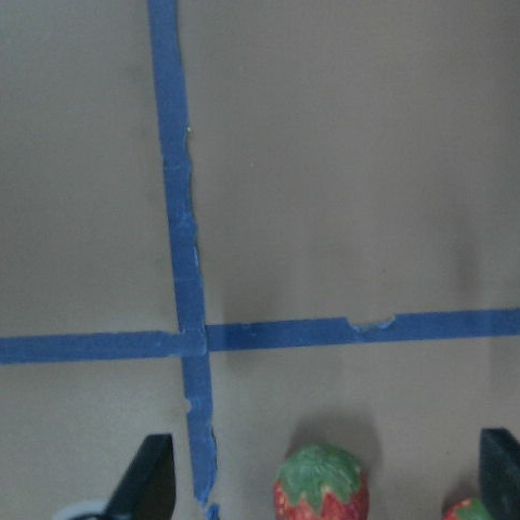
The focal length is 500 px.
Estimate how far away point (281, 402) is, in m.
0.179
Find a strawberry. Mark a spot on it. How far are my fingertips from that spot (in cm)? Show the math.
Where the fingertips would meet: at (323, 443), depth ≈ 16.0 cm
Strawberry: at (321, 484), depth ≈ 16.2 cm
Forward = object depth - fingertip depth = 16.2 - 16.0 = 0.2 cm
Right of the fingertips ≈ -0.1 cm
Down from the fingertips ≈ 1.4 cm
Total distance = sqrt(forward^2 + right^2 + down^2) = sqrt(0.2^2 + (-0.1)^2 + 1.4^2) = 1.4 cm
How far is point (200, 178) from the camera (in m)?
0.166
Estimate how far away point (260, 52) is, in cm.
16.0
